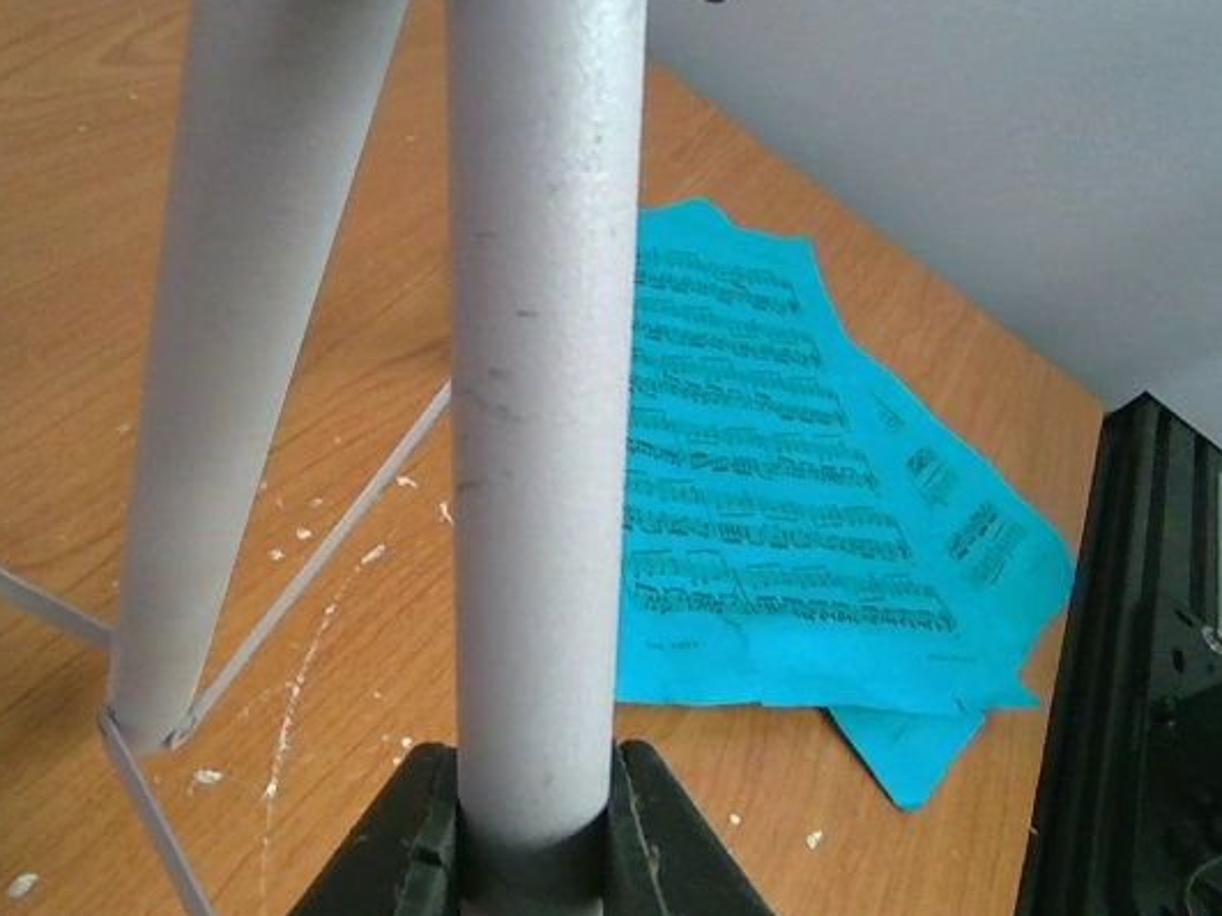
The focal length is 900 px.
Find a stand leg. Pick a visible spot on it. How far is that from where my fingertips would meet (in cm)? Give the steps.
Where the fingertips would meet: at (529, 799), depth: about 9.5 cm
Stand leg: at (548, 17), depth: about 5.7 cm
Forward = object depth - fingertip depth = 5.7 - 9.5 = -3.8 cm
Right of the fingertips: about 0.1 cm
Down from the fingertips: about -6.4 cm
Distance = sqrt(forward^2 + right^2 + down^2) = sqrt((-3.8)^2 + 0.1^2 + (-6.4)^2) = 7.4 cm
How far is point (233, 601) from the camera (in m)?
0.277
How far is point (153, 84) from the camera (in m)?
0.405
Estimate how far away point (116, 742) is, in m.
0.233
